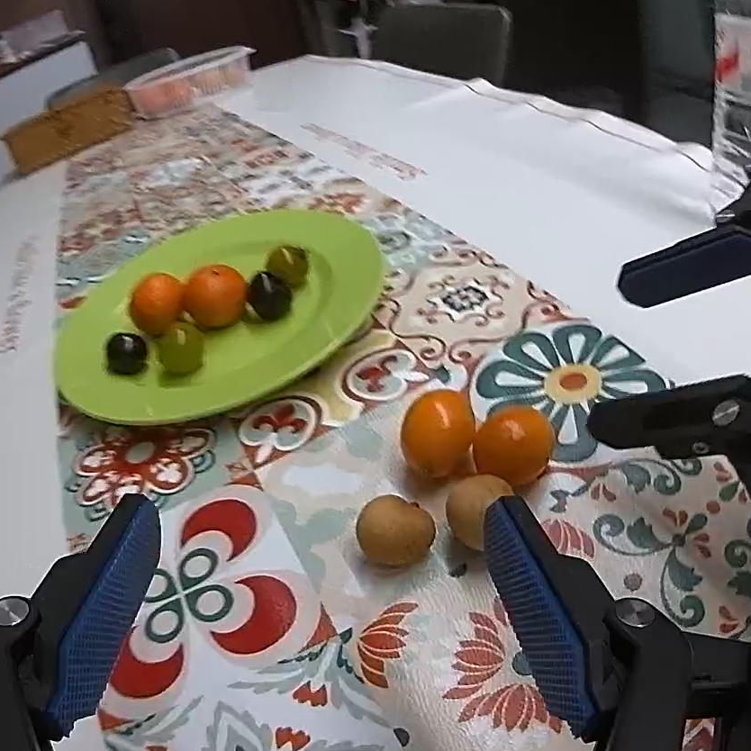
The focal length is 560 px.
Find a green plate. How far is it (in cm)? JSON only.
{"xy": [249, 358], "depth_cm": 30.5}
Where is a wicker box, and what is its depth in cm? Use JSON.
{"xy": [45, 139], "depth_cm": 90.4}
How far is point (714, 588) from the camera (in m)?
0.151
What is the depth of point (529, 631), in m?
0.086
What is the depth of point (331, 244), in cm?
36.6
